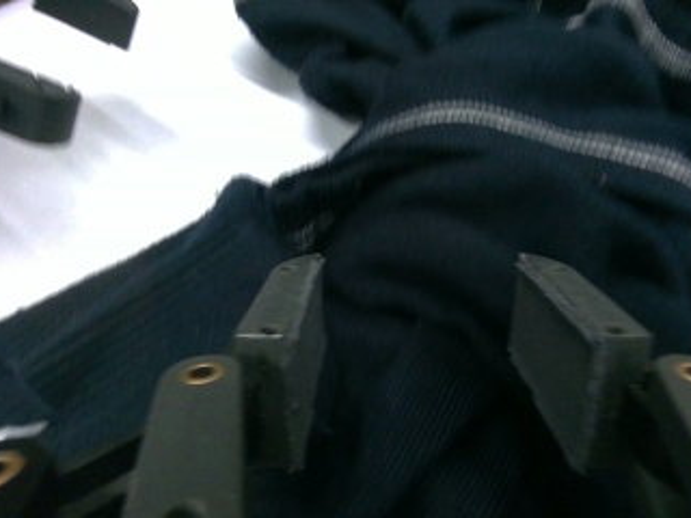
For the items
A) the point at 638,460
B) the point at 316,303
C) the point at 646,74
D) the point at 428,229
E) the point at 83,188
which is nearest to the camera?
the point at 638,460

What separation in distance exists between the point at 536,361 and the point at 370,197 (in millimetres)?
85

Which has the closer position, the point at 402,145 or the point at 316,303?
the point at 316,303

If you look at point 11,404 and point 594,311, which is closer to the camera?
point 594,311

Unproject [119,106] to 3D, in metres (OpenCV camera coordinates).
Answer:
(-0.126, -0.086, 0.272)

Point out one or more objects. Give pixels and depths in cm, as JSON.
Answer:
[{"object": "ribbed cloth", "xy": [407, 357], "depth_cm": 10.7}]

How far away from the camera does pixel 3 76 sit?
7.63 inches

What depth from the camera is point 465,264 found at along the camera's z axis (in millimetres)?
116

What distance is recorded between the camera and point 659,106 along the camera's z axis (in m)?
0.17

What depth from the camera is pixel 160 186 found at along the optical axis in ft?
0.77

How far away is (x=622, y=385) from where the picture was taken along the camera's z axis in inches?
2.66

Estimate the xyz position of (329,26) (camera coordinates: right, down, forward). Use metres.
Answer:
(-0.008, -0.115, 0.233)

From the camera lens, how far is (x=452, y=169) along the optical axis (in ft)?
0.44

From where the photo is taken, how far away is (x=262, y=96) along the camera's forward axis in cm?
26.7

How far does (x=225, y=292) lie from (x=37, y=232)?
5.25 inches

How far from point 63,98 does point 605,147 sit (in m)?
0.21

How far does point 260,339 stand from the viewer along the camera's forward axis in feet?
0.24
